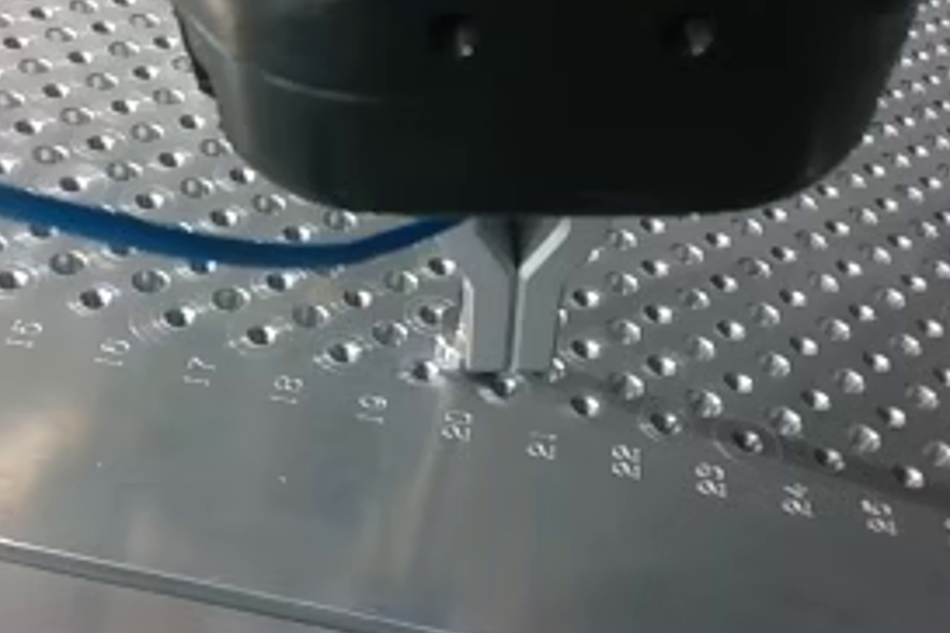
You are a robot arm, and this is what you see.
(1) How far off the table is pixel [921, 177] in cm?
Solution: 0.0
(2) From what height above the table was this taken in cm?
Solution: 18.1
